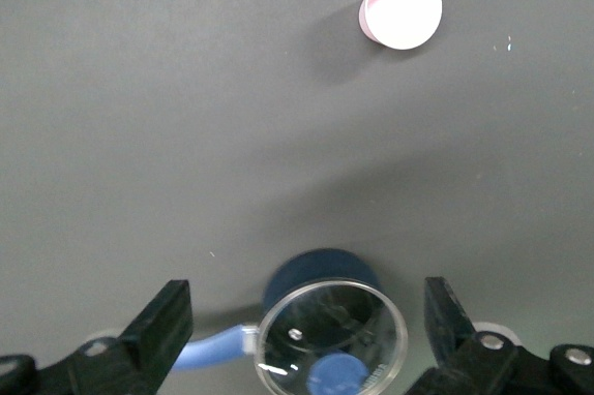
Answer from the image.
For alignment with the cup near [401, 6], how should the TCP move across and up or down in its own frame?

The gripper should go 7.4 centimetres to the right and 18.2 centimetres up.

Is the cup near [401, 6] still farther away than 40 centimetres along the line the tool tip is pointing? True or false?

false

